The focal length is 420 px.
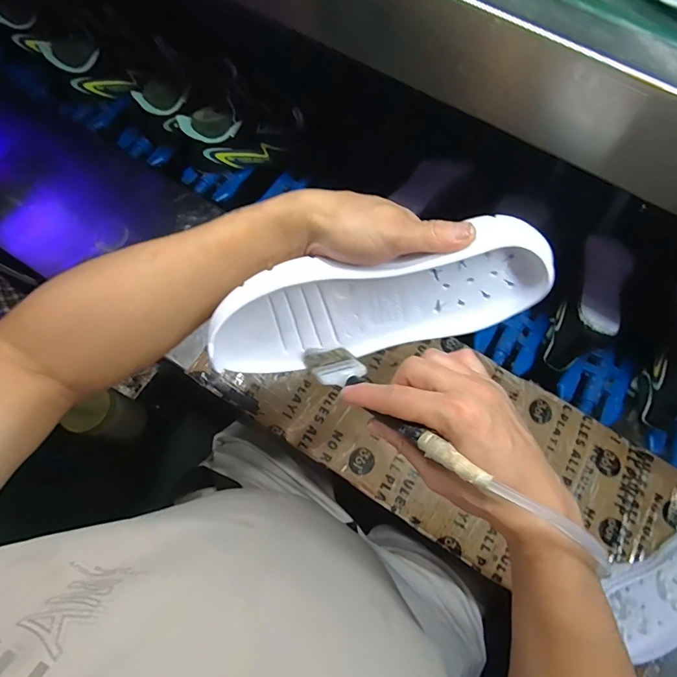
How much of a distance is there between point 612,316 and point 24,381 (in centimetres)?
65.8

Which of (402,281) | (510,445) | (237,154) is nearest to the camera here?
(510,445)

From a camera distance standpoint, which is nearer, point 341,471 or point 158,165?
point 341,471

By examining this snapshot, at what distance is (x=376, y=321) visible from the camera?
0.36 meters

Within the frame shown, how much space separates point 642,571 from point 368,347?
44.1cm

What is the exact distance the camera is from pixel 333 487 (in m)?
0.71

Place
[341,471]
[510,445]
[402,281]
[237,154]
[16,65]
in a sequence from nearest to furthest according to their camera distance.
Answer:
1. [510,445]
2. [402,281]
3. [341,471]
4. [237,154]
5. [16,65]

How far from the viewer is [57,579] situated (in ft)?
0.71

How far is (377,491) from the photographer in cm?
53.7

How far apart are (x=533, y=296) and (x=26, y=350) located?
37.5cm

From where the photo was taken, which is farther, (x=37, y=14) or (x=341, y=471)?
(x=37, y=14)

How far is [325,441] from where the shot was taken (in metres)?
0.56

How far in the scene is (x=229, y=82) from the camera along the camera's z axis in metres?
0.65

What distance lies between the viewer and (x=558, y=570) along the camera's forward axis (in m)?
0.25

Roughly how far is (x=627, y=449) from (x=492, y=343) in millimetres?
226

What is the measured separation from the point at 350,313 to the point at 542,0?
0.843 ft

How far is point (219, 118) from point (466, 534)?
0.69 meters

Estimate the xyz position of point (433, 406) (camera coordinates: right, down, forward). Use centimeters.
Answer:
(6.0, 4.3, 26.6)

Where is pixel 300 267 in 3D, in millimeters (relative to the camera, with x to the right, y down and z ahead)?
(-29, -54, 324)

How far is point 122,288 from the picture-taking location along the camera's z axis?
304mm

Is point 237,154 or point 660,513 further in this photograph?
point 237,154

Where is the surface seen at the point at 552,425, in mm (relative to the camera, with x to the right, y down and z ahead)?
(291, 119, 576)

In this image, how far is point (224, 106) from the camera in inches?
25.92
